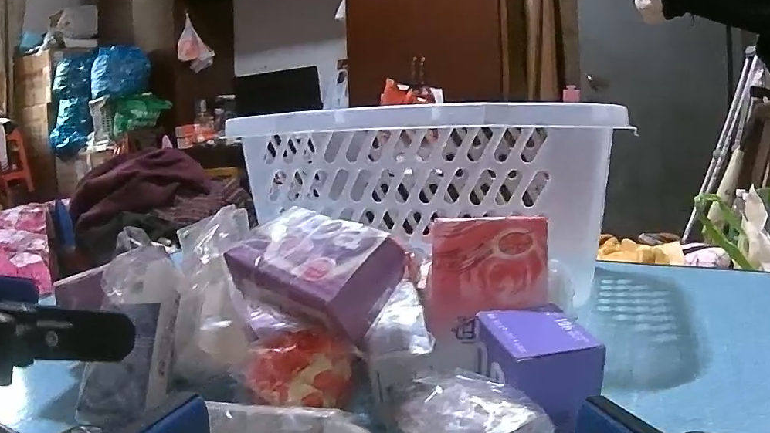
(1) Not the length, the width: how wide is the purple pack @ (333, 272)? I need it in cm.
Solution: 4.5 cm
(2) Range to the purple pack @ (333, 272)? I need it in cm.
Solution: Around 21.7 cm.
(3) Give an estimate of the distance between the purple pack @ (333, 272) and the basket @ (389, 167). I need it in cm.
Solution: Just about 15.8 cm.
